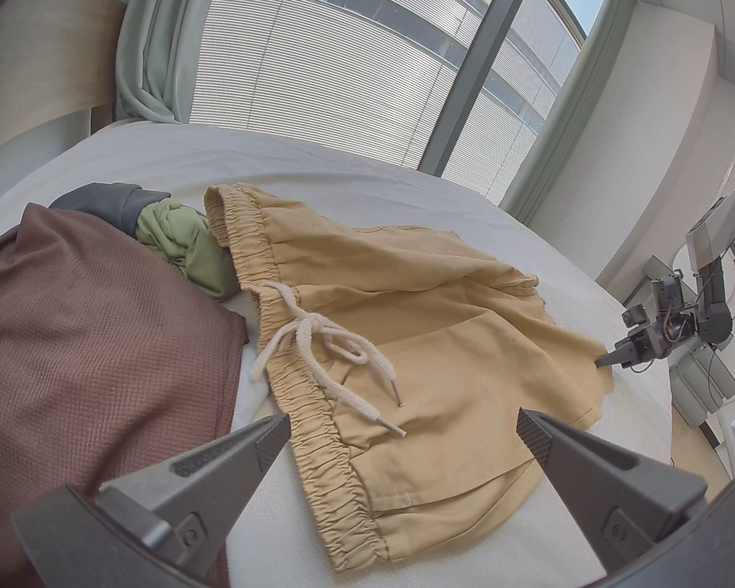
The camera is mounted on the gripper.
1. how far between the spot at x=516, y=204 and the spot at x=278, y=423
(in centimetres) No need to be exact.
207 centimeters
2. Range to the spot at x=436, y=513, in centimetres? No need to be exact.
11 centimeters
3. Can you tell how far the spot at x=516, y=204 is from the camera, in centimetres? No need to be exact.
161 centimeters
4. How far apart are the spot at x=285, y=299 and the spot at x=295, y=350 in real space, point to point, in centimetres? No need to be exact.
4 centimeters
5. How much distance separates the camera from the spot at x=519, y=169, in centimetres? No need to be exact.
149 centimeters
